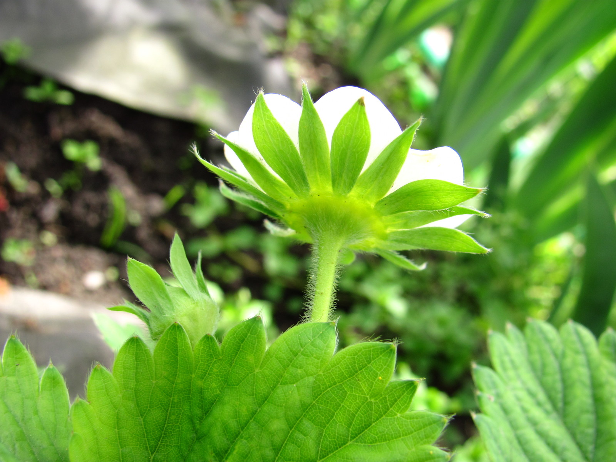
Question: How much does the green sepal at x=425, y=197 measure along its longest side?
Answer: 0.010 m

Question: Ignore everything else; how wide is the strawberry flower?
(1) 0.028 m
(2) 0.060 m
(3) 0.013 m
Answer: (1)

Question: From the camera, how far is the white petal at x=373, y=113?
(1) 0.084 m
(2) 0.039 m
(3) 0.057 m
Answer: (3)

